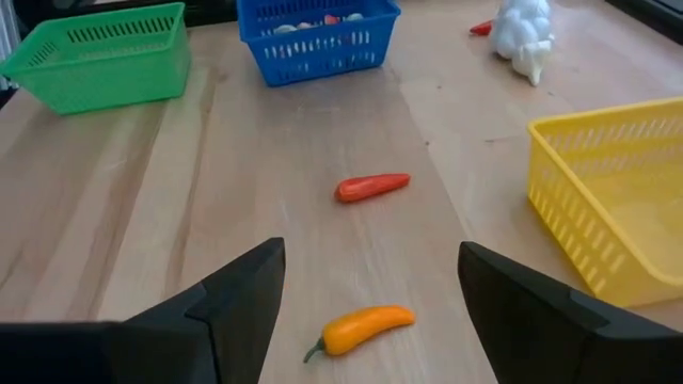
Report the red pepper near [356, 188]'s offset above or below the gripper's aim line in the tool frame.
down by 26 mm
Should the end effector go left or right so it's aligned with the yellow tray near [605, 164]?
right
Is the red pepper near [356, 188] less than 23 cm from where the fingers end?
yes
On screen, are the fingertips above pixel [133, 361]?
yes
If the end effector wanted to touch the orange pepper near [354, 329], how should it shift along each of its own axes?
left by 4 mm, down by 72 mm and forward by 47 mm
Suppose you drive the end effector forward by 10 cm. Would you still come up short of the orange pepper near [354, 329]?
no
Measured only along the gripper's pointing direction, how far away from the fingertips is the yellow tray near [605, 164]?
132 mm
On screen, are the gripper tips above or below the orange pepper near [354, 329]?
above
